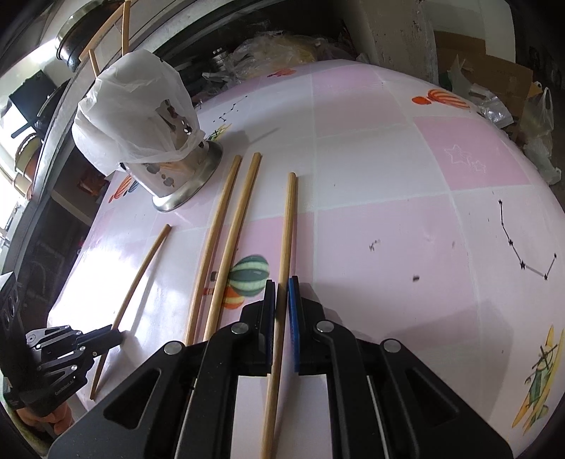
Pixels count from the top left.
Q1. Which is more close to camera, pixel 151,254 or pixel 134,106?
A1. pixel 134,106

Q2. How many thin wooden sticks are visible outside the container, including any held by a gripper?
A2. There are four thin wooden sticks outside the container.

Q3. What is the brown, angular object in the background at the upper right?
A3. A cardboard box

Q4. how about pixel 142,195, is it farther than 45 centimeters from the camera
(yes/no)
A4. no

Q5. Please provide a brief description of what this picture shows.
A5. Black robotic grippers are positioned over a table with a pink and white patterned covering, on which there are thin wooden sticks and a container wrapped in a white plastic bag.

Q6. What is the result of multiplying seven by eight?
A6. Fifty-six

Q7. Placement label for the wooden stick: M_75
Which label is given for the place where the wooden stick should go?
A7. M_75

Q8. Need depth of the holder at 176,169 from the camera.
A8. approx. 20.8 centimeters

